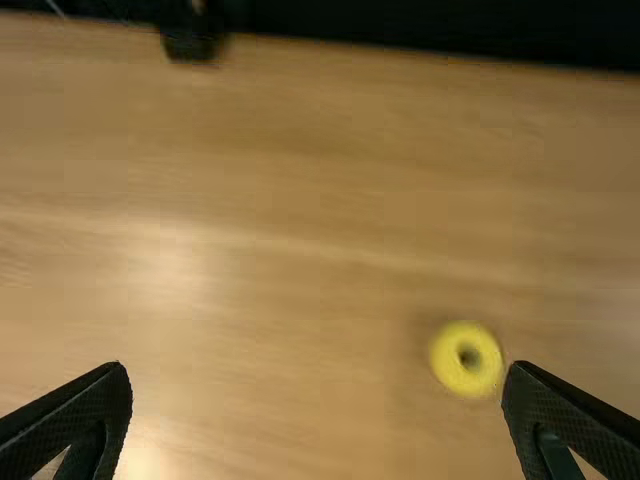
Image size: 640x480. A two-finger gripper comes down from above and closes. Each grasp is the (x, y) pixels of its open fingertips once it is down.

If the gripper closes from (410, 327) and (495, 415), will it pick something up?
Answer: Yes

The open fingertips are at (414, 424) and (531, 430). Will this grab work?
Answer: No

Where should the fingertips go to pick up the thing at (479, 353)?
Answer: [[440, 314], [483, 408]]

